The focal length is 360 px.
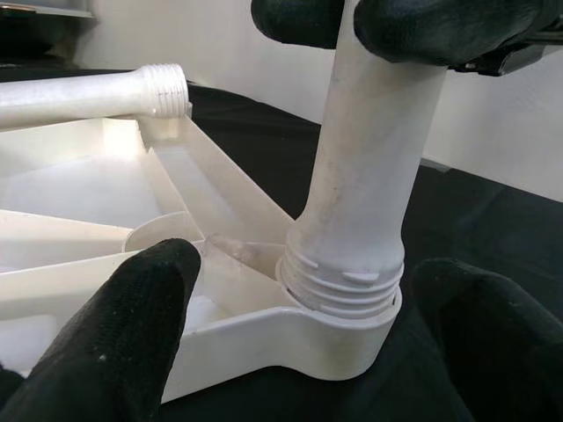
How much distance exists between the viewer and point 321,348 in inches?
5.87

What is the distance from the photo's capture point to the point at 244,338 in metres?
0.136

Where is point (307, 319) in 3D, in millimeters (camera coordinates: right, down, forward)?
(10, 42, 143)

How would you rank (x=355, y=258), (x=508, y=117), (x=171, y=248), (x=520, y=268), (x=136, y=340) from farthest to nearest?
(x=508, y=117)
(x=520, y=268)
(x=355, y=258)
(x=171, y=248)
(x=136, y=340)

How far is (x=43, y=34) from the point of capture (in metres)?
0.828

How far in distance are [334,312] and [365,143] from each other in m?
0.067

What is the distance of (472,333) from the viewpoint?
0.077 meters

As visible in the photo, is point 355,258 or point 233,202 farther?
point 233,202

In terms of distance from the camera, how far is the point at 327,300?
140 millimetres

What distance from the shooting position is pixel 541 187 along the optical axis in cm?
38.6

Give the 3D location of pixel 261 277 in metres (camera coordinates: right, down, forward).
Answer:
(-0.009, 0.026, 0.151)

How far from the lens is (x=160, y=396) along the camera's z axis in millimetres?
75

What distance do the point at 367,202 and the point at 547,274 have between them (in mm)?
228

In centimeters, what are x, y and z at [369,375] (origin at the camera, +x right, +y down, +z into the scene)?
(4.0, 7.4, 16.5)

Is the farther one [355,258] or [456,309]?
[355,258]

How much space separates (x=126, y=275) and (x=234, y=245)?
0.306 feet

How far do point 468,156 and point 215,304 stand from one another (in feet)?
1.221

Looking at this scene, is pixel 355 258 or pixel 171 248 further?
pixel 355 258

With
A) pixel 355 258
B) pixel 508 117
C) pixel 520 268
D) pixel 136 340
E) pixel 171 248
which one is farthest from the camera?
pixel 508 117

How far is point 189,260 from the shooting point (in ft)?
0.309

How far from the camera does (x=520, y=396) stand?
0.065 metres

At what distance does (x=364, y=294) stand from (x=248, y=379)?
64 millimetres

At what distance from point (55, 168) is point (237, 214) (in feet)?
0.519
